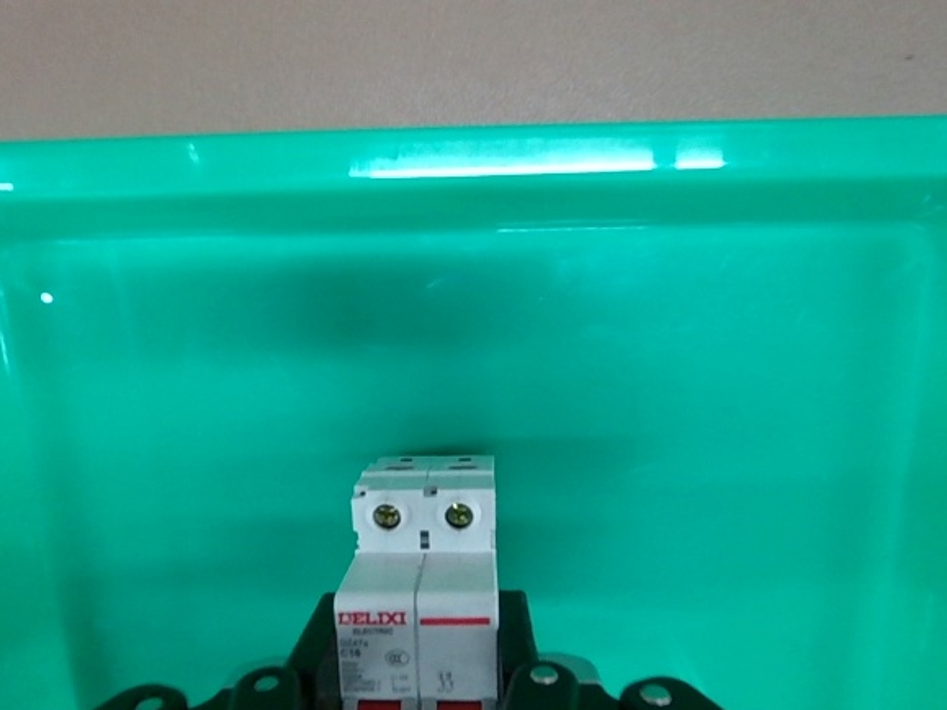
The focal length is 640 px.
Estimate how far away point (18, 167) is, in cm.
16.4
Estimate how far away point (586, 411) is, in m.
0.198
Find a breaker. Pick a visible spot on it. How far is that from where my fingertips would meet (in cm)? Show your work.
Where the fingertips would meet: at (421, 625), depth ≈ 16.4 cm
Breaker: at (417, 597), depth ≈ 14.1 cm
Ahead = object depth - fingertip depth = 14.1 - 16.4 = -2.3 cm
Right of the fingertips ≈ 0.1 cm
Down from the fingertips ≈ -1.4 cm
Total distance = sqrt(ahead^2 + right^2 + down^2) = sqrt((-2.3)^2 + 0.1^2 + (-1.4)^2) = 2.7 cm
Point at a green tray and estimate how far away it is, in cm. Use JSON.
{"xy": [705, 331], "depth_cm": 19.2}
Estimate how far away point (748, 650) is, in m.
0.216
